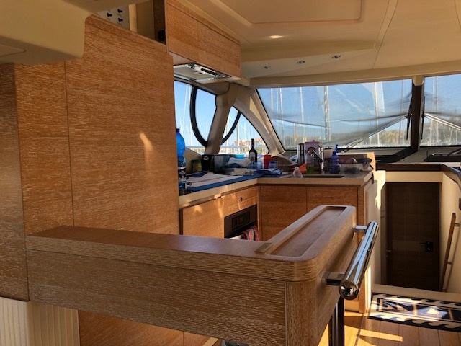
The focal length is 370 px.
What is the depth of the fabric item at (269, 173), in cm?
310.0
